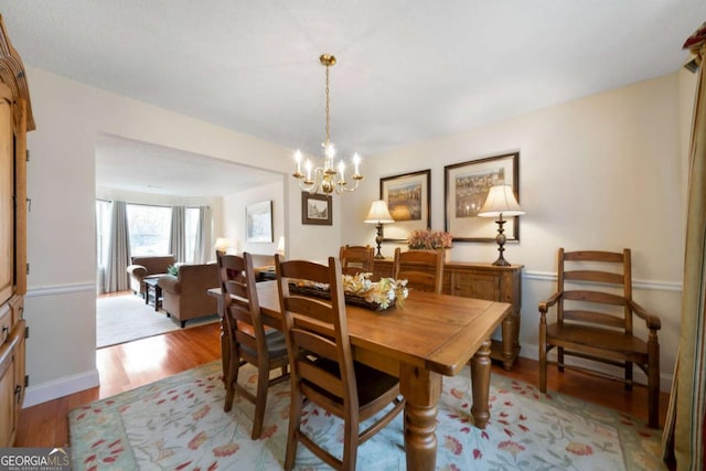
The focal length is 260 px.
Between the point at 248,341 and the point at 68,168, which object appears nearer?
the point at 248,341

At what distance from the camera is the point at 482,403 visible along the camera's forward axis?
1.60 metres

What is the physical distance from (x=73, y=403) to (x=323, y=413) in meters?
1.82

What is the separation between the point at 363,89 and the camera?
7.14ft

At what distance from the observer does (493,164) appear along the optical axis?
8.99ft

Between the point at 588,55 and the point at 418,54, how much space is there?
1138mm

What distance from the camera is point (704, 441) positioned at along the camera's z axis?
1.16m

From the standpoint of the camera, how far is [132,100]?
91.8 inches

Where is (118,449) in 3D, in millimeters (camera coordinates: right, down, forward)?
(-1301, 1188, 1466)

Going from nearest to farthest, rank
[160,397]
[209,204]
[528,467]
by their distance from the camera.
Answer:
1. [528,467]
2. [160,397]
3. [209,204]

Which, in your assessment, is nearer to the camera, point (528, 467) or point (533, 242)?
point (528, 467)

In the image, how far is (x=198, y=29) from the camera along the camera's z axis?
154 cm

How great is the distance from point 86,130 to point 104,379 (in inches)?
80.4

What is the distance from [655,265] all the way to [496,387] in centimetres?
153

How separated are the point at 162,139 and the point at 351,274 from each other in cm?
218

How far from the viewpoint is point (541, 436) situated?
5.05ft

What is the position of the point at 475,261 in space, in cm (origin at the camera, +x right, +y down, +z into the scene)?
(134, 29, 287)

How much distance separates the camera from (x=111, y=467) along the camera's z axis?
4.42 feet

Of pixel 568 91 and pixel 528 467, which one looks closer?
pixel 528 467

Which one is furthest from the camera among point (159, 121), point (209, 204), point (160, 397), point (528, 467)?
point (209, 204)

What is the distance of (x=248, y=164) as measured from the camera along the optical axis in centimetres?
316

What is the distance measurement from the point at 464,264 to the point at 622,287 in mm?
1179

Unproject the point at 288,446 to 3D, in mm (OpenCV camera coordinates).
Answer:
(-317, 1034, 1296)
